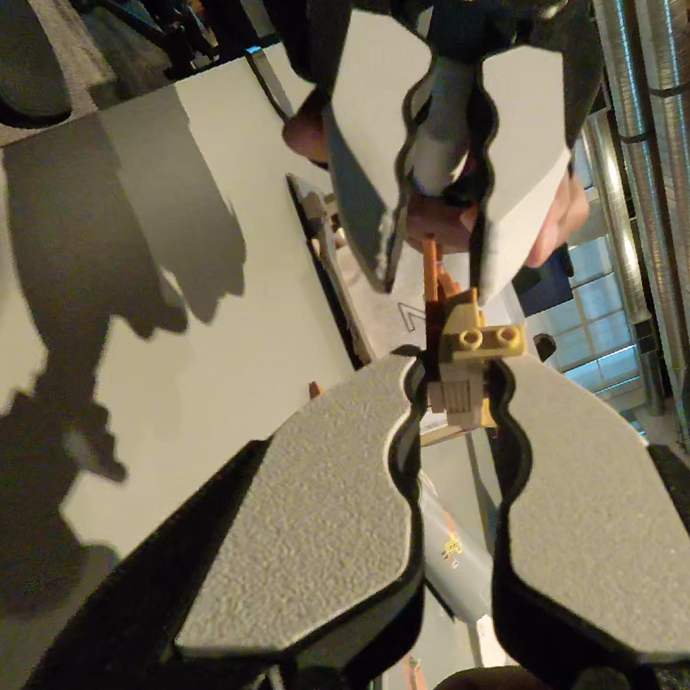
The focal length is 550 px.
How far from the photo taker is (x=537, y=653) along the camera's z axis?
6.5 cm

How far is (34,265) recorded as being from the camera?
20.0cm

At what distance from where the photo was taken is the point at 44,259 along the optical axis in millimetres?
206

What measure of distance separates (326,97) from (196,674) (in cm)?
14.7

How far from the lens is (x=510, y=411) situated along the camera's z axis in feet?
0.319

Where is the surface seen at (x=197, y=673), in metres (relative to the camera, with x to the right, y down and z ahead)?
(-0.016, 0.037, 0.062)

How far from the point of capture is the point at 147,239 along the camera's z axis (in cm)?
26.6

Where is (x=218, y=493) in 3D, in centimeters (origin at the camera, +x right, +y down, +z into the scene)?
(-1.8, 2.3, 8.8)

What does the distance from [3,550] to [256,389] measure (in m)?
0.154

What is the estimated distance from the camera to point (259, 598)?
7.0cm

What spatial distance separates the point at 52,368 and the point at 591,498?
165 millimetres

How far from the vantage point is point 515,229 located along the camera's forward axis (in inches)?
5.80

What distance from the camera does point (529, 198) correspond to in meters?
0.149

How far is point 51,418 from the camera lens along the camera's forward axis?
17.7cm

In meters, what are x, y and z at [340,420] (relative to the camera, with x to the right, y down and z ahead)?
(0.001, 0.014, 0.101)
